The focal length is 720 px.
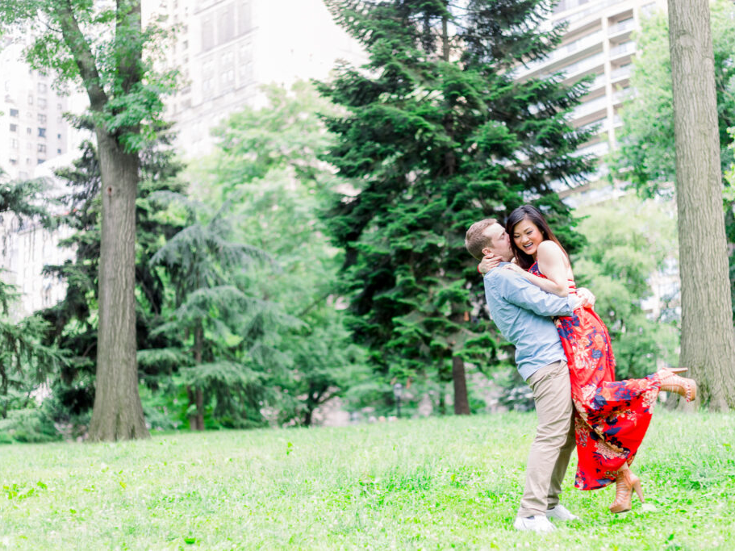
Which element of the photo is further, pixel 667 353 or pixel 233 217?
pixel 667 353

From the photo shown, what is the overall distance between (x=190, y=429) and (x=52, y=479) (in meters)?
19.3

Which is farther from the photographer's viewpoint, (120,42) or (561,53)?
(561,53)

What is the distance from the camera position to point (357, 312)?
18934 mm

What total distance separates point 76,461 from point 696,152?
10389mm

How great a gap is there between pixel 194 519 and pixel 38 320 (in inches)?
476

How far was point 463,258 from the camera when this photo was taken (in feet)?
57.3

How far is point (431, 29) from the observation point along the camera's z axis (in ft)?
61.7

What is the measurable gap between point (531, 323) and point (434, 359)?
1292 cm

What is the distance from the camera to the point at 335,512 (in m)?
4.95

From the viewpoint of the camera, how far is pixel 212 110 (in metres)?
77.9

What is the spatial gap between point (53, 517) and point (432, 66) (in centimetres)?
1502

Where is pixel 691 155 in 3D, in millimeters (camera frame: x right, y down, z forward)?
(5247, -1945, 11525)

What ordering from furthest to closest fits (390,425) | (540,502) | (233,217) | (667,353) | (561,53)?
(561,53) → (667,353) → (233,217) → (390,425) → (540,502)

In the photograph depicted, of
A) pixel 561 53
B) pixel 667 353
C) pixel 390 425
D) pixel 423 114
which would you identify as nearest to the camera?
pixel 390 425

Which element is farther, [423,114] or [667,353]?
[667,353]

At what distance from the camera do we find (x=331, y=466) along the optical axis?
688cm

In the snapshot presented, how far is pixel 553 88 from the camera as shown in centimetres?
1800

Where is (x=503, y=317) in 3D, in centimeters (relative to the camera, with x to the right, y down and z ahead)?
(87, 27, 461)

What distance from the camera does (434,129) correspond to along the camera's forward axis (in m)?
17.1

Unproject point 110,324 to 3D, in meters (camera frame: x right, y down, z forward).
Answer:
(-5.39, 1.03, 15.24)

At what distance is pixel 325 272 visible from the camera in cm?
2734

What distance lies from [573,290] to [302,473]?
333 centimetres
